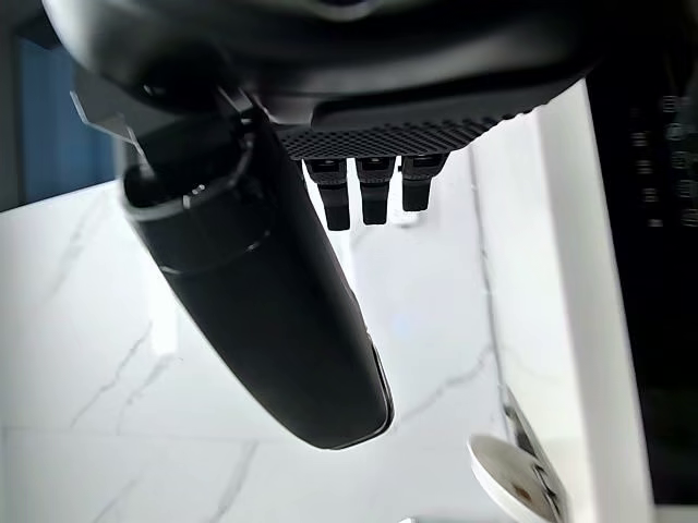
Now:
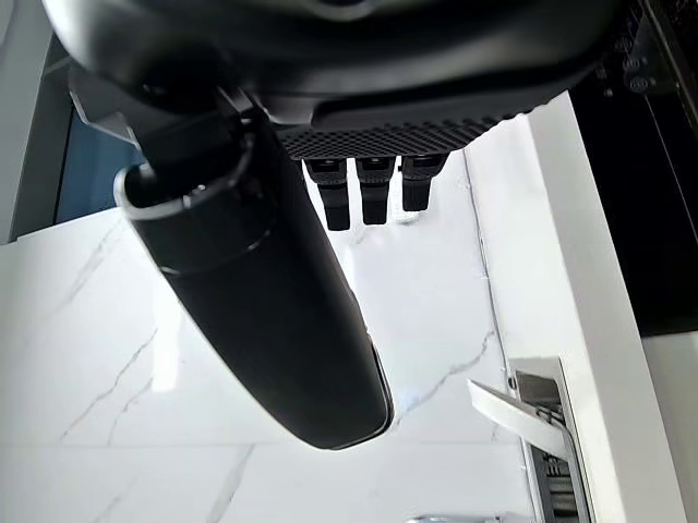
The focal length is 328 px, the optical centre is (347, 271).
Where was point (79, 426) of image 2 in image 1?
[85, 414]
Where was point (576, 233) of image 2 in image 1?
[611, 394]
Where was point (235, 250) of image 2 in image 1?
on the gripper
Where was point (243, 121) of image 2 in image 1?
on the gripper
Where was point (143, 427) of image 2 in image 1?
[149, 418]
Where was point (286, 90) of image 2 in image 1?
on the gripper
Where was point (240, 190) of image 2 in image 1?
on the gripper
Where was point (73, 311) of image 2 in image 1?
[61, 301]
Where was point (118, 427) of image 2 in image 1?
[124, 417]
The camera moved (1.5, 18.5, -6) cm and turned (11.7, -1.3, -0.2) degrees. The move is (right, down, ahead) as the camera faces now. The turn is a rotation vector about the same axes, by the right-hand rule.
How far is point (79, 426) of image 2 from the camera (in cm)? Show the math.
Same point in image 1: (85, 414)
Lens distortion: small
Without the rotation = (85, 414) rotated by (-11.7, 1.3, 0.2) degrees = (66, 498)
Parallax in y = 498 - 426 = 72 px
Pixels from centre = 498 - 271 = 227 px
Depth = (focal length * move down - pixels from centre * move ahead) / parallax = (328 * 18.5 - 227 * (-6)) / 72 = (6068 - (-1362)) / 72 = 7430 / 72 = 103.2 cm
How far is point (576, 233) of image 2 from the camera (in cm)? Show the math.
Same point in image 1: (611, 394)
Lens distortion: small
Without the rotation = (611, 394) rotated by (-11.7, 1.3, 0.2) degrees = (653, 483)
Parallax in y = 483 - 233 = 250 px
Pixels from centre = 483 - 271 = 212 px
Depth = (focal length * move down - pixels from centre * move ahead) / parallax = (328 * 18.5 - 212 * (-6)) / 250 = (6068 - (-1272)) / 250 = 7340 / 250 = 29.4 cm
